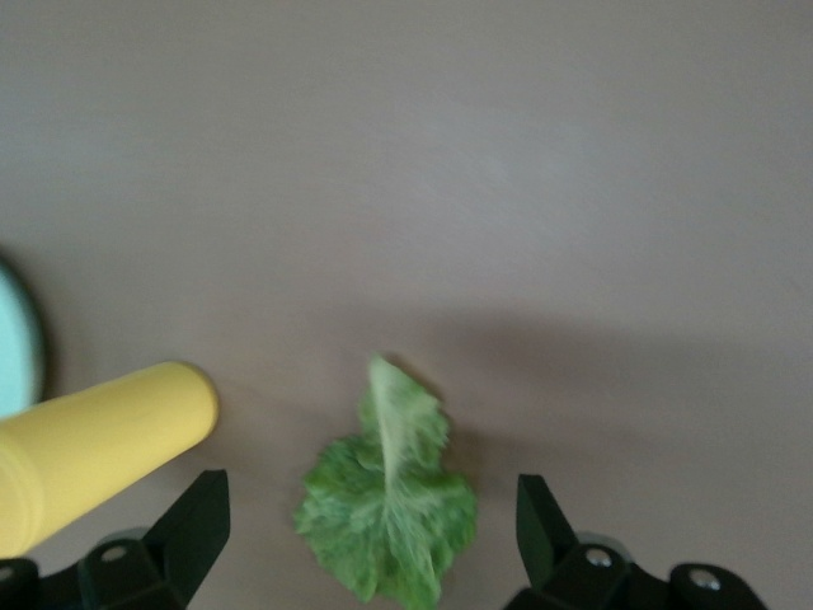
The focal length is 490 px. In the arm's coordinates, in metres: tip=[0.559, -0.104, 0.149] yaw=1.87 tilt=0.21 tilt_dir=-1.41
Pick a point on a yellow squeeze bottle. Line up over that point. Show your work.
Yellow squeeze bottle: at (80, 445)
Where the gripper would land: (439, 379)
Error right in the picture ≈ -0.166 m
Error up in the picture ≈ -0.016 m
Picture right, in the arm's axes = (cos(yaw), sin(yaw)) = (cos(1.87), sin(1.87)) = (-0.295, 0.956)
Picture up, in the arm's axes = (-sin(yaw), cos(yaw)) = (-0.956, -0.295)
Move = error right × picture right + error up × picture up = -0.166 × (-0.295, 0.956) + (-0.016) × (-0.956, -0.295) = (0.064, -0.154) m
Goal = tip + move = (0.559, -0.104) + (0.064, -0.154) = (0.623, -0.258) m
Length of the move = √(0.064² + (-0.154)²) = 0.167 m
Lined up before moving (within 0.02 m)? 0.167 ≥ 0.02, so no
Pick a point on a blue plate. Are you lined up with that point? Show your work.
Blue plate: at (20, 339)
Where the gripper would land: (439, 379)
Error right in the picture ≈ -0.322 m
Error up in the picture ≈ 0.018 m
Picture right, in the arm's axes = (cos(yaw), sin(yaw)) = (cos(1.87), sin(1.87)) = (-0.295, 0.956)
Picture up, in the arm's axes = (-sin(yaw), cos(yaw)) = (-0.956, -0.295)
Move = error right × picture right + error up × picture up = -0.322 × (-0.295, 0.956) + 0.018 × (-0.956, -0.295) = (0.078, -0.313) m
Goal = tip + move = (0.559, -0.104) + (0.078, -0.313) = (0.637, -0.417) m
Length of the move = √(0.078² + (-0.313)²) = 0.323 m
Lined up (within 0.02 m)? 0.323 ≥ 0.02, so no
